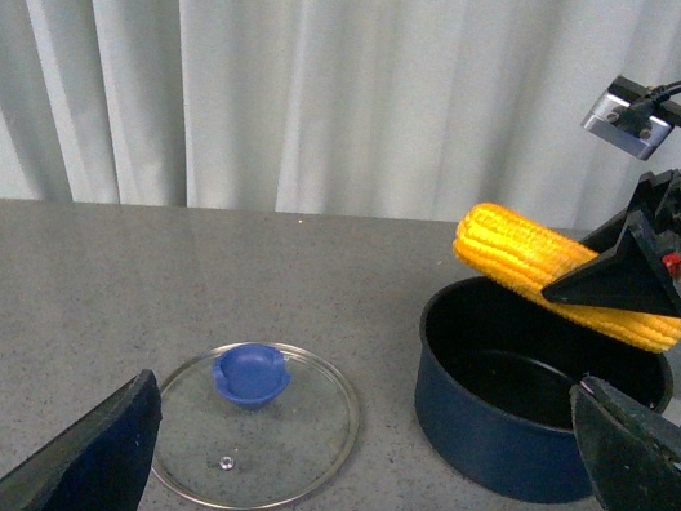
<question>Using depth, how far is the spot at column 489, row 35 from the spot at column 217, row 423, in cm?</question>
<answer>Somewhere around 51.6 centimeters.</answer>
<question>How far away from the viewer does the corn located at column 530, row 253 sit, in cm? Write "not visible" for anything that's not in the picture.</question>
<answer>32.8 centimeters, roughly.</answer>
